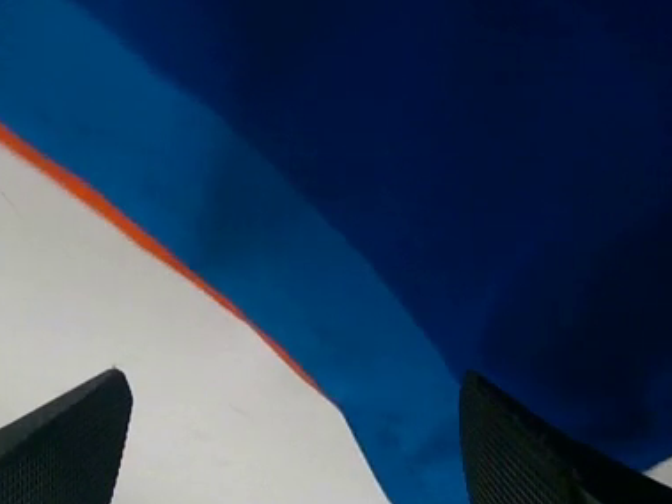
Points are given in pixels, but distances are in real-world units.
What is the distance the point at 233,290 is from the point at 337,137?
0.200 ft

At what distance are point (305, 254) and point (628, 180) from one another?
0.079 meters

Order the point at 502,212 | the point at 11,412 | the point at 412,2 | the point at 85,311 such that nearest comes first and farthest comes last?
the point at 412,2 < the point at 502,212 < the point at 85,311 < the point at 11,412

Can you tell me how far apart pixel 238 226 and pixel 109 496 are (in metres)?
0.076

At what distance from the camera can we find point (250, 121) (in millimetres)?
161

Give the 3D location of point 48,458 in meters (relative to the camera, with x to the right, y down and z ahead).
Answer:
(-0.044, 0.031, 0.101)

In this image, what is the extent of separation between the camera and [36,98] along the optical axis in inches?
6.56

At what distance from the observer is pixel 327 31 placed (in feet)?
0.476

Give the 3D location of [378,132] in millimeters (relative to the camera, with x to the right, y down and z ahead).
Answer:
(9, -26, 158)

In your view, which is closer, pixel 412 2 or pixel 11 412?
pixel 412 2

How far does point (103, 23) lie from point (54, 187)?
0.202ft

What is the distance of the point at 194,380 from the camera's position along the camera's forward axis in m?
0.249

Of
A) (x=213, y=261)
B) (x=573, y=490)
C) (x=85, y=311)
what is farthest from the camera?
(x=85, y=311)

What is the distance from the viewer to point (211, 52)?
15.2cm

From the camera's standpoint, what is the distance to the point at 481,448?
0.409 feet

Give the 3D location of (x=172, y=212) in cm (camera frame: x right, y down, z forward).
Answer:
(-4.3, -1.0, 18.3)

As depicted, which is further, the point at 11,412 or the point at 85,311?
the point at 11,412

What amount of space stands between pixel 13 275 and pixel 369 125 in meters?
0.139

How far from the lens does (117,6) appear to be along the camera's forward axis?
0.488ft

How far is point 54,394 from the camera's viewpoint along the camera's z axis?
273 millimetres

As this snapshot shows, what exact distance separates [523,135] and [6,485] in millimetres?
119

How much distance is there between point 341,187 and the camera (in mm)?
168

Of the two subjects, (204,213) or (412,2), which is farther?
(204,213)
